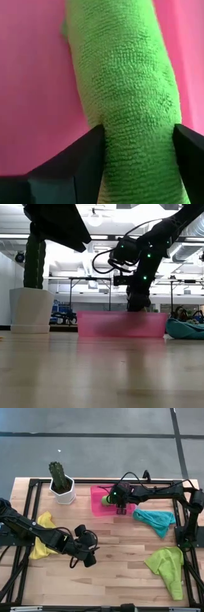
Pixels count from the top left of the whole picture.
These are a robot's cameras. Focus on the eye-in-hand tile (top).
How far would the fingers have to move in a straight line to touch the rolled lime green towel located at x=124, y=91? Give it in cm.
The gap is 2.5 centimetres.
